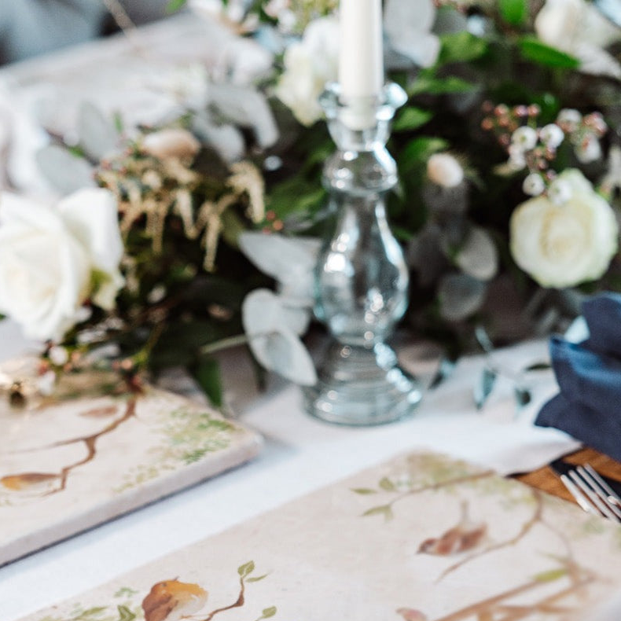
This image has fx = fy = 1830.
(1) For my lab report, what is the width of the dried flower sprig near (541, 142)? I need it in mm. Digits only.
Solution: 74
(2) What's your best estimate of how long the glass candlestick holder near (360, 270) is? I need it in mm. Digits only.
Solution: 194
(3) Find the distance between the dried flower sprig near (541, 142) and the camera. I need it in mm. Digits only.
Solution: 1136
